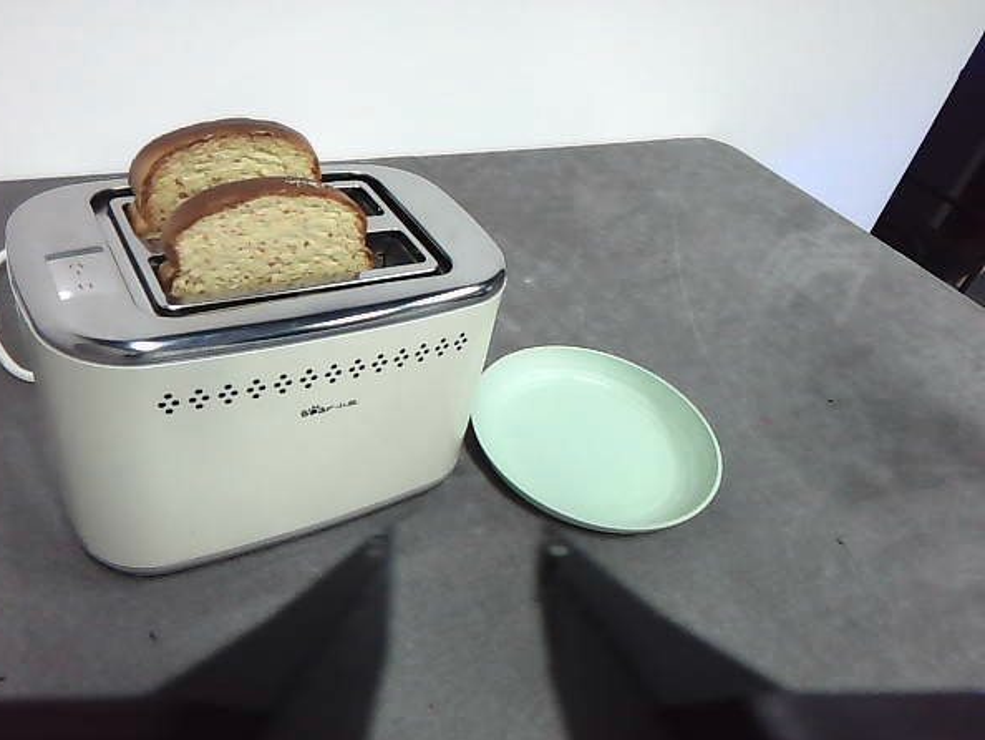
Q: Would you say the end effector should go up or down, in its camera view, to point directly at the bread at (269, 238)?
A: Up.
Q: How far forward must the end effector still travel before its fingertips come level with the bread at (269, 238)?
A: Roughly 0.262 m.
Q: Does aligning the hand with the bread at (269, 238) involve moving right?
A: No.
